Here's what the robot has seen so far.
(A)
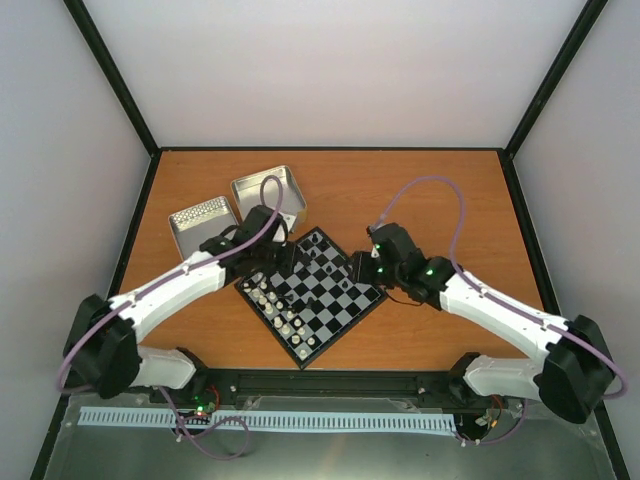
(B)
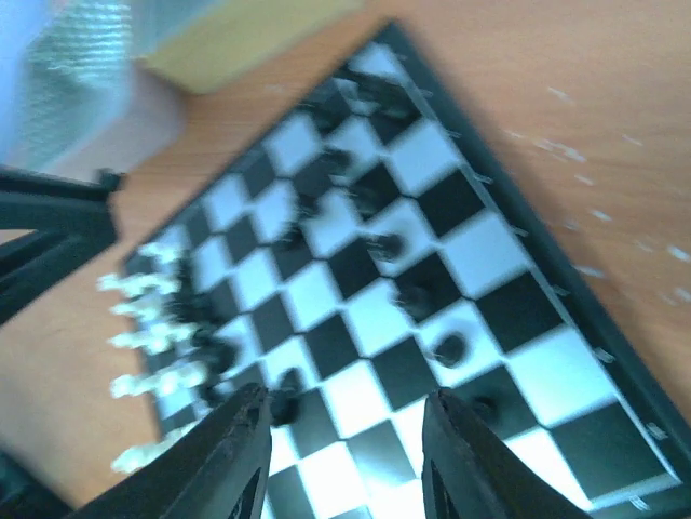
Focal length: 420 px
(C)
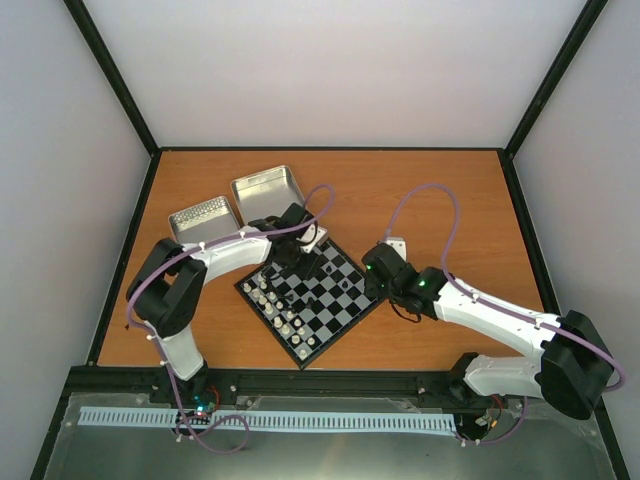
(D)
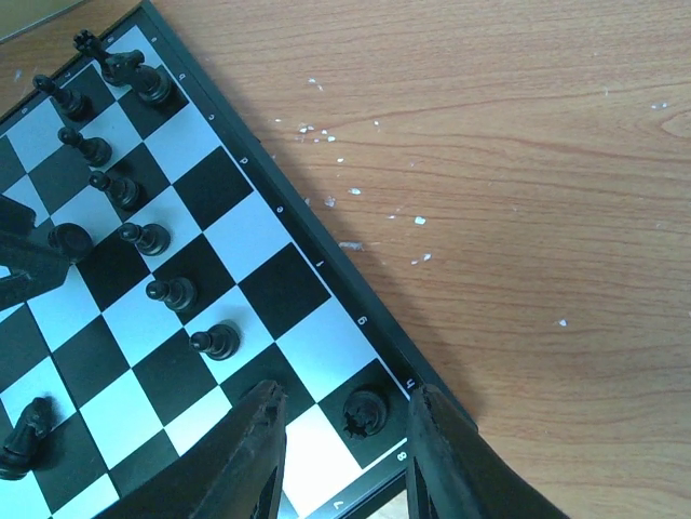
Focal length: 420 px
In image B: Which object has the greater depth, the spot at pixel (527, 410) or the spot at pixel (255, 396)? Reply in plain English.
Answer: The spot at pixel (527, 410).
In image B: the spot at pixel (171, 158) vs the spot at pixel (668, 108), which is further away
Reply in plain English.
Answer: Looks like the spot at pixel (171, 158).
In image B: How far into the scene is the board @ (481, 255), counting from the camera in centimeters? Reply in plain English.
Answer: Roughly 20.4cm from the viewpoint.
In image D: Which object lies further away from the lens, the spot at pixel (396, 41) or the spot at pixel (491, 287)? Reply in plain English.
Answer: The spot at pixel (396, 41) is deeper.
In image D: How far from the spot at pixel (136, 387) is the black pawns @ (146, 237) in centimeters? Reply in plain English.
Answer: Looks like 6.8cm.
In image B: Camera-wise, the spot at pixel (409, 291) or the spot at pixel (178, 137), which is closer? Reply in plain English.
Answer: The spot at pixel (409, 291), I think.
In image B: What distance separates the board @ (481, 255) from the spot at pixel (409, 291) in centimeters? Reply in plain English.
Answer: 3.9cm or so.
